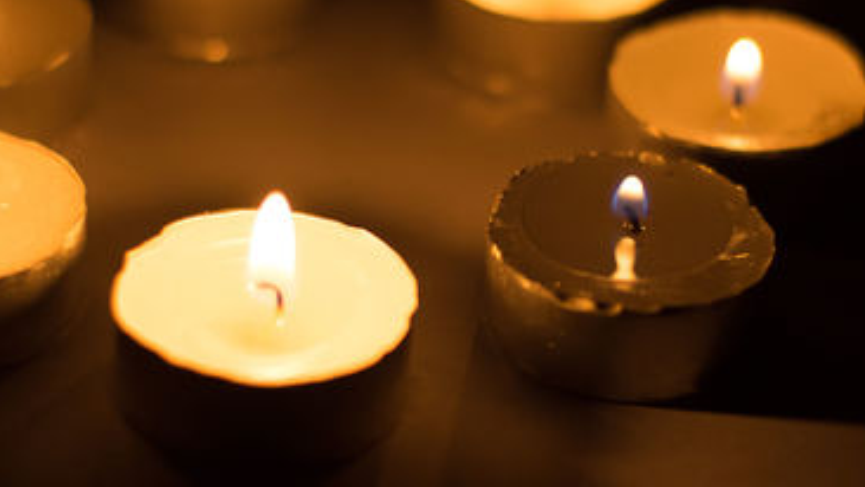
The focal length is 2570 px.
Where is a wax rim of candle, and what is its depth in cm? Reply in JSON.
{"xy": [256, 377], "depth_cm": 31.0}
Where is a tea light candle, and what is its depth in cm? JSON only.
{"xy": [263, 334], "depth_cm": 33.2}
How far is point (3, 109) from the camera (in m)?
0.36
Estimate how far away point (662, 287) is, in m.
0.33
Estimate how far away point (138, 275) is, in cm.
32.9
